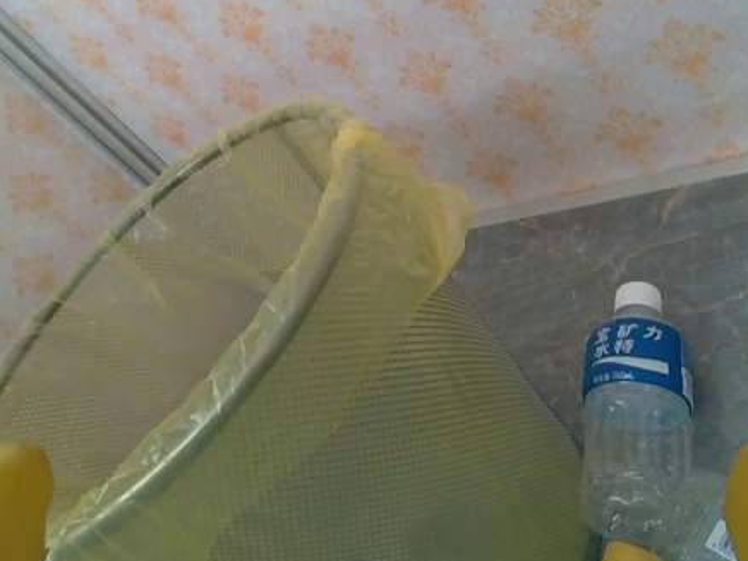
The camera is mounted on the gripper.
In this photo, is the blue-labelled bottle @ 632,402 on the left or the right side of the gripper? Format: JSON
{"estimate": "right"}
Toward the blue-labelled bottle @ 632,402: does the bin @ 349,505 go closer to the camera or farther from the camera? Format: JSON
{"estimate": "farther"}
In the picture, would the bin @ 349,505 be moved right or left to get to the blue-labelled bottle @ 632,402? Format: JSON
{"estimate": "right"}
